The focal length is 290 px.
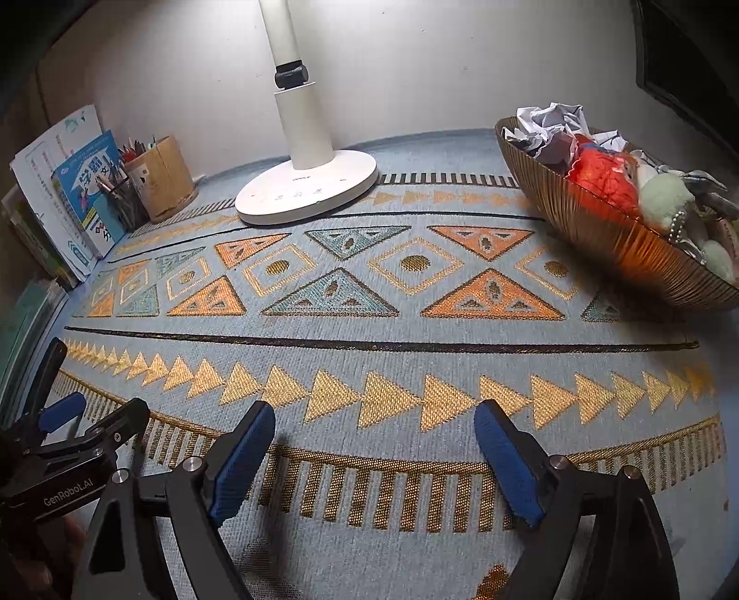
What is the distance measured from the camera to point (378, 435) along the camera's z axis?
11.9 cm

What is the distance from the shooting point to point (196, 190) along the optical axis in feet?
1.174

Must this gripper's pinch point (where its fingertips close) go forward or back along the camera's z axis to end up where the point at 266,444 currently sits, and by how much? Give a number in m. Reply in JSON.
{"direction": "back", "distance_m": 0.030}

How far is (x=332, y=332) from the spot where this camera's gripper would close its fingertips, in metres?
0.050

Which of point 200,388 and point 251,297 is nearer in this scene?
point 200,388

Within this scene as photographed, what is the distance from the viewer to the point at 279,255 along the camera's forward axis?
8.27 inches

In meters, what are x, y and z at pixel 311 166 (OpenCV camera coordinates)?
(-0.069, -0.180, 0.279)

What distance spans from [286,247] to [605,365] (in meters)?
0.237

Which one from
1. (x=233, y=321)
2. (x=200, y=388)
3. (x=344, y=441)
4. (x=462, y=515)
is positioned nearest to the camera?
(x=462, y=515)

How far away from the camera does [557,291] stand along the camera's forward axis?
0.153 m

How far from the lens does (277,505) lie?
0.338 ft

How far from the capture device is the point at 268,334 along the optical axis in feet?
0.533

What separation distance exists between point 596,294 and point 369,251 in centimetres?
16.3

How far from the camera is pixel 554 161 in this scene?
137mm

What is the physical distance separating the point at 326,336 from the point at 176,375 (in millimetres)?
107

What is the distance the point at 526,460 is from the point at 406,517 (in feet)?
0.180

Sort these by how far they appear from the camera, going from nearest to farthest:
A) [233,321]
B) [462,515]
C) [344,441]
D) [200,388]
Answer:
[462,515] < [344,441] < [200,388] < [233,321]

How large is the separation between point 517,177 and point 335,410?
0.184 m

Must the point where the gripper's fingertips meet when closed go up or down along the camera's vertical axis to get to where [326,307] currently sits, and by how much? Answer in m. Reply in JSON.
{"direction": "up", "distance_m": 0.048}

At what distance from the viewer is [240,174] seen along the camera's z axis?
358 mm

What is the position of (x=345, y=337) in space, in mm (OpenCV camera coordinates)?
(-15, 6, 154)

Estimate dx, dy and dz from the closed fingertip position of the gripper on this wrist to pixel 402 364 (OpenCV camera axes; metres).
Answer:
(0.014, -0.018, 0.010)

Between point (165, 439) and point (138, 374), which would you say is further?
point (138, 374)

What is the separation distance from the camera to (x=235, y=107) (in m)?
0.275

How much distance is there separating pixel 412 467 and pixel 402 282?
10.8 centimetres

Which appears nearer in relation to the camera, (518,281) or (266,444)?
(266,444)

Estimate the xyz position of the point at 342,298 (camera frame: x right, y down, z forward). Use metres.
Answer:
(-0.019, -0.017, 0.172)
